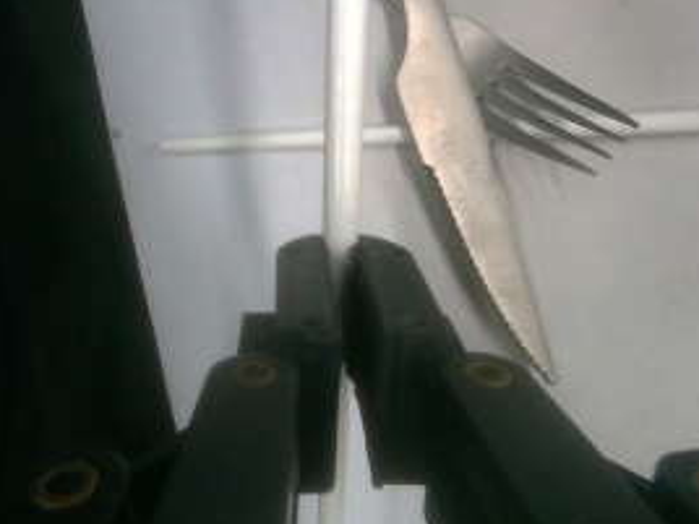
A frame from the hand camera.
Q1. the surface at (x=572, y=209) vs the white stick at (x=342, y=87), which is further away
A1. The surface at (x=572, y=209)

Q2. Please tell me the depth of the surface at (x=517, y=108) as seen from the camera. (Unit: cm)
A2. ~16.8 cm

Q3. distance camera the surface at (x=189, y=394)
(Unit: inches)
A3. ~6.5 in

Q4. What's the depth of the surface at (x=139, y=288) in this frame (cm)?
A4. ~16.7 cm

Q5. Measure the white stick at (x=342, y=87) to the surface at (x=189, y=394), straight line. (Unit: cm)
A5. ~11.5 cm

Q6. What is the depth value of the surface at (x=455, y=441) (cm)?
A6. ~6.7 cm

